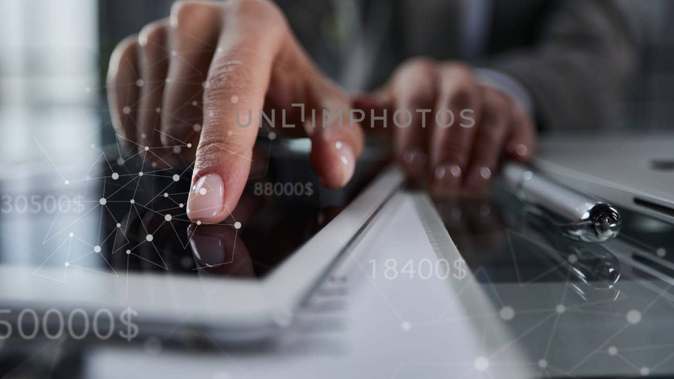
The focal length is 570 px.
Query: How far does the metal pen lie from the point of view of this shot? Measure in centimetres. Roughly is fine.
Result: 18 cm
